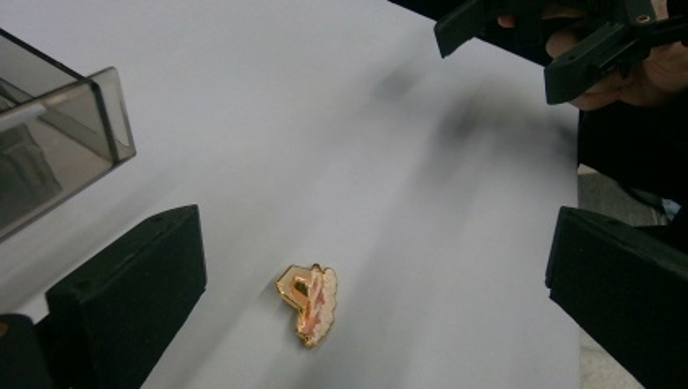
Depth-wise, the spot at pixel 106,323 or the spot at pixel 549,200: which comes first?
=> spot at pixel 106,323
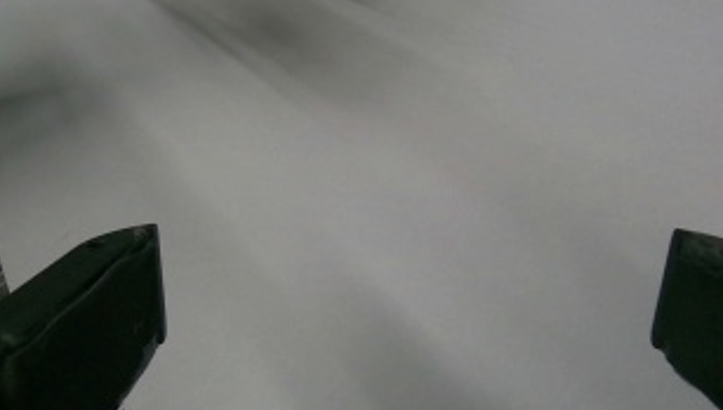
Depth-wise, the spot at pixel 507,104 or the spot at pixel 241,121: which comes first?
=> spot at pixel 507,104
